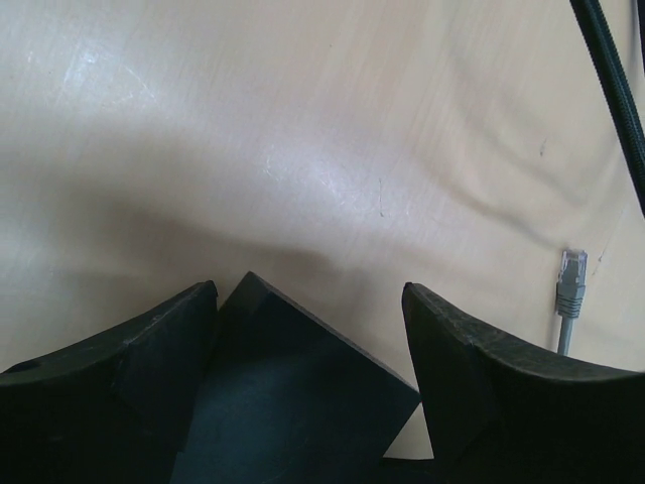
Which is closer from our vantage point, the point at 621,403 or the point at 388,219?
the point at 621,403

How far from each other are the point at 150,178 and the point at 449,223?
13.8 cm

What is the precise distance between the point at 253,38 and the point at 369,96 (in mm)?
51

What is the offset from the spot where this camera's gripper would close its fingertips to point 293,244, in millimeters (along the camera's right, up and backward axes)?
(-7, 17, -12)

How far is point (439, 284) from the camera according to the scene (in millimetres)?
203

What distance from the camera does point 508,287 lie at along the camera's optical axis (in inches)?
8.96

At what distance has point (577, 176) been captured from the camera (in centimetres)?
23.4

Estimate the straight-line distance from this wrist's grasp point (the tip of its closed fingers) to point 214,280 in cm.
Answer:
3.7

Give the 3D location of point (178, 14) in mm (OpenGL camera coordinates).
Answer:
(-47, 75, -125)

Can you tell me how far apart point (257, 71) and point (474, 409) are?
0.13 m

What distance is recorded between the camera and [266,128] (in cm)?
14.6

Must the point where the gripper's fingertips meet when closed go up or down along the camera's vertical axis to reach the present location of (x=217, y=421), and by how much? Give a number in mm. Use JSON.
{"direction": "down", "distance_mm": 44}

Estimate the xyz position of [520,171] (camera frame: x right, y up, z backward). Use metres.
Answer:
(0.105, 0.041, -0.211)

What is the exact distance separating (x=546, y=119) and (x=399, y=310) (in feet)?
0.43

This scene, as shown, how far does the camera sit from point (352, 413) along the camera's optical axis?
0.16m

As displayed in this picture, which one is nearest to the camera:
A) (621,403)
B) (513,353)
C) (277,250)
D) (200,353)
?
(621,403)

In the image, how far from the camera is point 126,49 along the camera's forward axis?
121 millimetres

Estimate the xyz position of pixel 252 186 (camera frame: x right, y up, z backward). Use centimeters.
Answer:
(-2.7, 2.3, -14.8)

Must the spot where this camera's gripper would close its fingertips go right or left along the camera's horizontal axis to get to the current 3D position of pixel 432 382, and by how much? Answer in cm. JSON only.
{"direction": "right", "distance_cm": 3.7}

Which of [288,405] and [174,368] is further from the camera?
[288,405]

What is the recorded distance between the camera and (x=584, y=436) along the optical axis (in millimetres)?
53

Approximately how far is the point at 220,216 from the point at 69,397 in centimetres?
8.9

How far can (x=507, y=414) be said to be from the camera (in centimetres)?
6.7

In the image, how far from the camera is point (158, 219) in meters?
0.14

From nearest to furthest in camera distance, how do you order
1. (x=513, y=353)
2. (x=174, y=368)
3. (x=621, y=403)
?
(x=621, y=403) → (x=513, y=353) → (x=174, y=368)

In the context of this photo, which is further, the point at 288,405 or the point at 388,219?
the point at 388,219

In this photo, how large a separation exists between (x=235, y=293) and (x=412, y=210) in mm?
90
